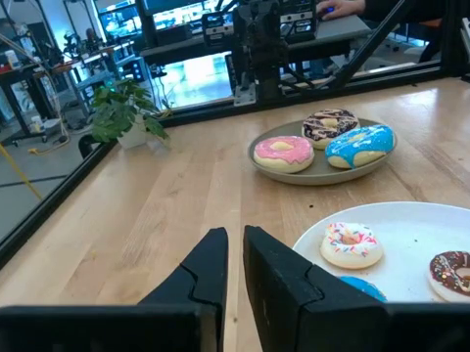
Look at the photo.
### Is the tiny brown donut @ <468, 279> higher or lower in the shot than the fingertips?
lower

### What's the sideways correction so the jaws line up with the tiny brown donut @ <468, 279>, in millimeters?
right by 186 millimeters

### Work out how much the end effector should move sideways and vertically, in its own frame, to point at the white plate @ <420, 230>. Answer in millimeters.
right by 197 millimeters / down by 92 millimeters

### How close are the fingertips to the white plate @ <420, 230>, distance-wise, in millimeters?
275 millimeters

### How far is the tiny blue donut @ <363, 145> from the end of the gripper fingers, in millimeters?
351 millimeters

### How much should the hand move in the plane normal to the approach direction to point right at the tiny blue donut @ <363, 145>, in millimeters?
right by 192 millimeters / down by 39 millimeters

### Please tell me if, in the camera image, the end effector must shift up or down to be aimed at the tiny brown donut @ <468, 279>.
down

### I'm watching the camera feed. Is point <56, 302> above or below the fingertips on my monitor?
below

